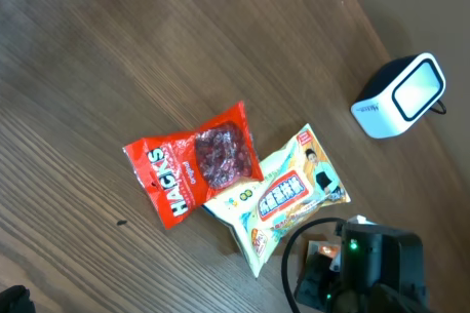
Starting above the yellow wipes pack, does the gripper need to move left in the image to reach the red foil packet near (187, 163)?
Answer: yes
Drawing a vertical divider line midway between the red foil packet near (187, 163) and the yellow wipes pack, which side of it is the red foil packet near (187, 163) on, left or right?
Answer: left
